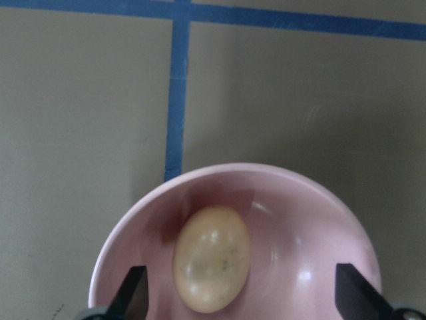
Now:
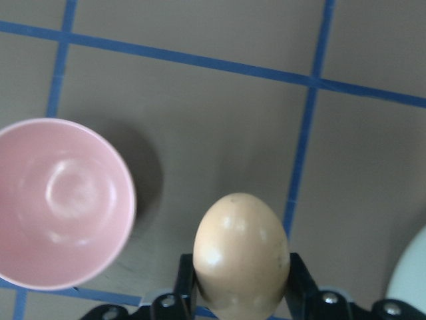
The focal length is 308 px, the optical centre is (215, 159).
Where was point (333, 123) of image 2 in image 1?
out of view
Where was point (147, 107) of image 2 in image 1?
[318, 112]
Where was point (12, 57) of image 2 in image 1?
[102, 52]
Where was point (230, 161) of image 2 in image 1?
out of view
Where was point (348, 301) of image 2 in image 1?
on the gripper
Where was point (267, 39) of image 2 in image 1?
out of view
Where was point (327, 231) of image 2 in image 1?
out of view
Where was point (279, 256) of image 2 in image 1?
moved
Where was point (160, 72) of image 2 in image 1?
[335, 54]
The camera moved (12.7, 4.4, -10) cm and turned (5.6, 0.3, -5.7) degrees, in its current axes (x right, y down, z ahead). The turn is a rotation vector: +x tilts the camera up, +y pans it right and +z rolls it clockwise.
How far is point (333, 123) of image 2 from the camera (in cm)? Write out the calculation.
Same point in image 1: out of view, so can't triangulate
Depth ≈ 29.5 cm
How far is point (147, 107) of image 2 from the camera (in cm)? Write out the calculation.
Same point in image 1: (318, 112)
Lens distortion: small
With the camera's turn undone = (318, 112) rotated by (-5.6, -0.3, 5.7) degrees = (318, 153)
Parallax in x = 318 − 147 = 171 px
Pixels from centre = 318 − 215 = 103 px
Depth = (focal length × move right − pixels from centre × move ahead) / parallax = (308 × 12.7 − 103 × (-10)) / 171 = (3911.6 − (-1030)) / 171 = 4941.6 / 171 = 28.9 cm
